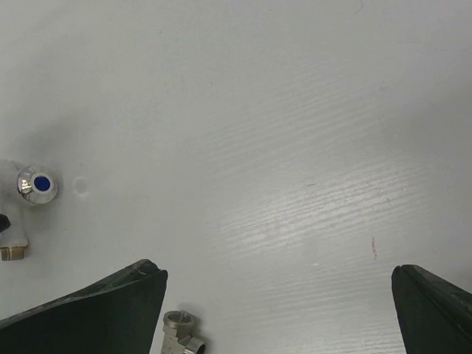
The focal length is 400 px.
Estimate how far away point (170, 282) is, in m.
0.350
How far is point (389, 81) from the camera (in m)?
0.282
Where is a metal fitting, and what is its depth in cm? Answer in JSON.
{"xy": [182, 346], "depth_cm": 32.4}
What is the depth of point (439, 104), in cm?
26.9
